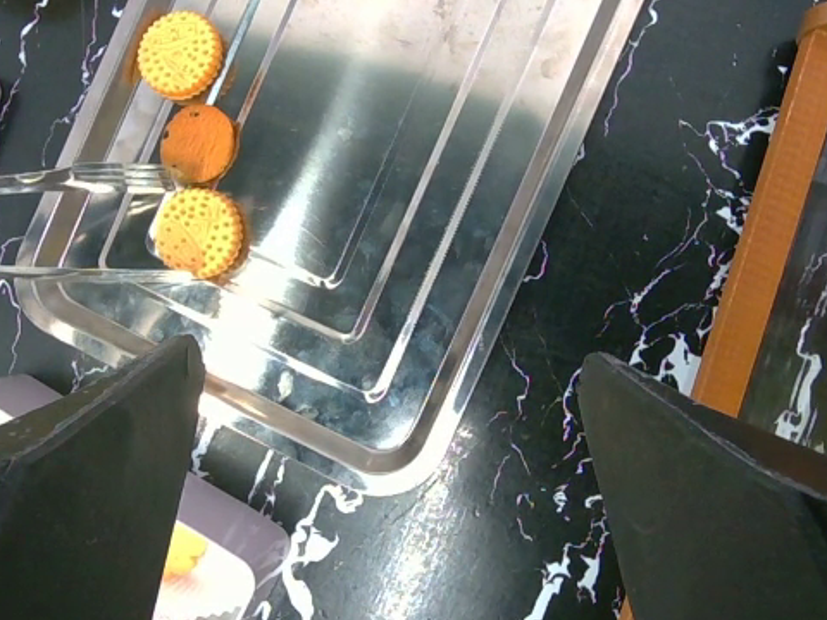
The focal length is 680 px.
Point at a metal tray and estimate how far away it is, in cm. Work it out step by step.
Pixel: (412, 100)
Edges: (127, 8), (557, 195)
Apparent span = sqrt((557 - 127)^2 + (195 - 8)^2) = 469 px
Physical span: about 25.5 cm
Distance from the camera = focal length * physical span / apparent span = 680 * 25.5 / 469 = 37.0 cm
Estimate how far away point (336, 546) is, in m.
0.346
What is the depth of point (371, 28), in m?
0.358
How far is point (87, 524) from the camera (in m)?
0.095
